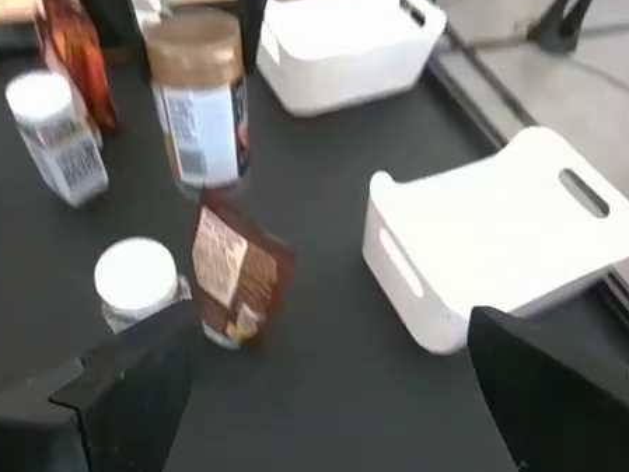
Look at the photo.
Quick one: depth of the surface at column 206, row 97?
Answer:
It's roughly 26.8 cm from the lens.
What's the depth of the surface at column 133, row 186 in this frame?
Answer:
Roughly 43.1 cm.
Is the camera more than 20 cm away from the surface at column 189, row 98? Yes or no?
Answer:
Yes.
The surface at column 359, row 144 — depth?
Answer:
I'd say 50.1 cm.
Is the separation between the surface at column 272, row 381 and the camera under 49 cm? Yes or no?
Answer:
Yes.
